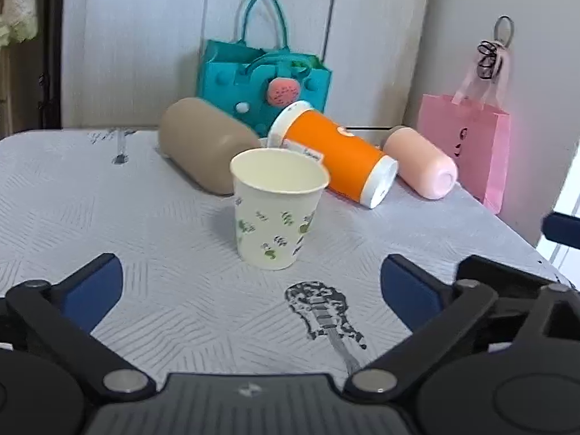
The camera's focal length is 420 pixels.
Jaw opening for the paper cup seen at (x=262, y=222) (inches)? 2.5 inches
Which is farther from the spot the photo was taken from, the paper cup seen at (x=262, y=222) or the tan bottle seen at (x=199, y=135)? The tan bottle
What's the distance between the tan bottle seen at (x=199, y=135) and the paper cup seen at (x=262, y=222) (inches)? 5.6 inches
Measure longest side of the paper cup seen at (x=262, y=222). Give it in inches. 3.7 inches
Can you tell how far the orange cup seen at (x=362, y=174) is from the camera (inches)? 17.0 inches
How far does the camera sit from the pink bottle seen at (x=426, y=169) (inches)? 18.8 inches
